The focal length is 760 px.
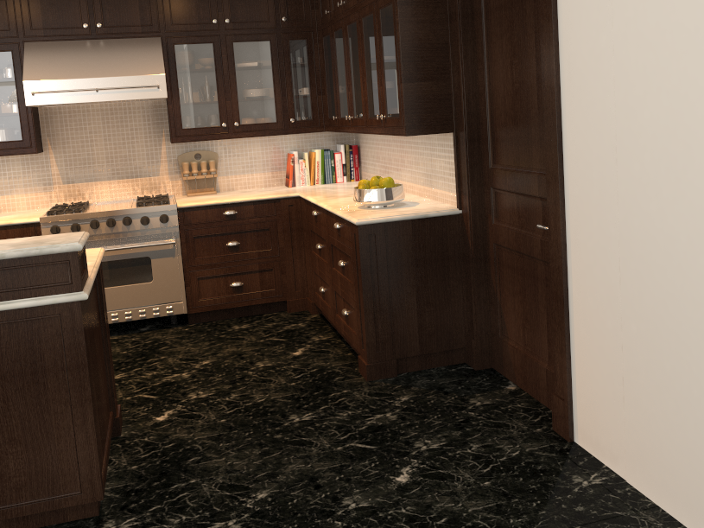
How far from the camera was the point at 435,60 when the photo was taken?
13.5ft

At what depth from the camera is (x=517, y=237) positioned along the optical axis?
3.82m

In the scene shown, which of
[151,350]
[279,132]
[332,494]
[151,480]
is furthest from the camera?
[279,132]

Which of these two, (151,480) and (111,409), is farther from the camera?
(111,409)

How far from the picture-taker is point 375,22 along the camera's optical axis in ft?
14.5

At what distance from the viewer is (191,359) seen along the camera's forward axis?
495cm

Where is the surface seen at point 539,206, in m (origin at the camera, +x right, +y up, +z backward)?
(0.89, 0.28, -3.59)

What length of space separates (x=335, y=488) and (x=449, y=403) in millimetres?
960

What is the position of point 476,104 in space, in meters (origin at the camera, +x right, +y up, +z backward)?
(0.68, 0.86, -4.06)

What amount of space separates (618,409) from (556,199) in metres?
0.88

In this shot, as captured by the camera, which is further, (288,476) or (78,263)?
(288,476)

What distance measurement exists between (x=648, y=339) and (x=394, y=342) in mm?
1807

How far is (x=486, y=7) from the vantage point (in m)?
3.84

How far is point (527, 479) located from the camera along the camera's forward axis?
3.10 meters

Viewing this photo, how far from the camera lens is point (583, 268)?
3106 mm

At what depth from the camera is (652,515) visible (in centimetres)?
277

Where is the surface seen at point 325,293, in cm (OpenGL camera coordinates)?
(-18, -20, -534)

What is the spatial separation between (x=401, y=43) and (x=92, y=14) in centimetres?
263

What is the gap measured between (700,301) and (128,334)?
4224 millimetres

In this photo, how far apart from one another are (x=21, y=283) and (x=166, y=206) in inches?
106

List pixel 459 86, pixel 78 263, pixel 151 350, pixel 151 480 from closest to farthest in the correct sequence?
1. pixel 78 263
2. pixel 151 480
3. pixel 459 86
4. pixel 151 350

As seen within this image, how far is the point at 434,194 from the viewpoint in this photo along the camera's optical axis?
468cm
